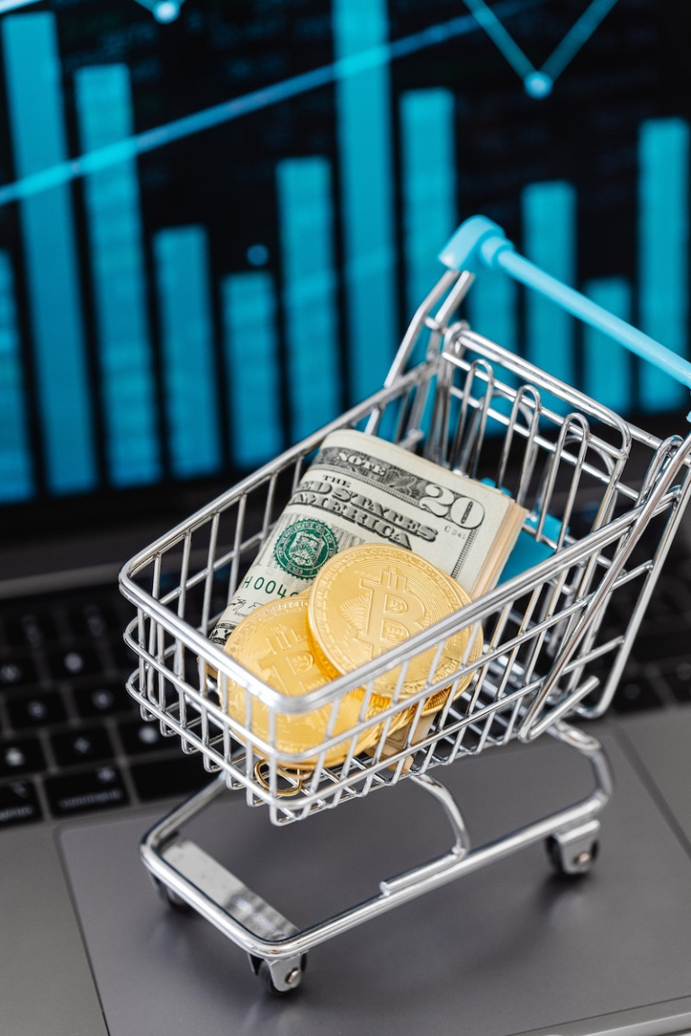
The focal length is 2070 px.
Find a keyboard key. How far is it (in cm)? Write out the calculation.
Position in the image: (86, 791)
Edge pixels: (48, 797), (123, 785)
Size in the image = sqrt((123 - 48)^2 + (797 - 785)^2) = 76 px
Physical size ≈ 2.0 cm
Depth = focal length * physical size / size in the image = 2070 * 2.0 / 76 = 54.5 cm
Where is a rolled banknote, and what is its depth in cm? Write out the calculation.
Position in the image: (378, 513)
Edge pixels: (264, 547), (508, 497)
Size in the image = sqrt((508 - 264)^2 + (547 - 497)^2) = 249 px
Physical size ≈ 5.8 cm
Depth = focal length * physical size / size in the image = 2070 * 5.8 / 249 = 48.2 cm
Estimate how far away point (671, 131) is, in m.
0.624
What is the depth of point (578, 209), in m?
0.627
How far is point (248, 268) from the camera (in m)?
0.610
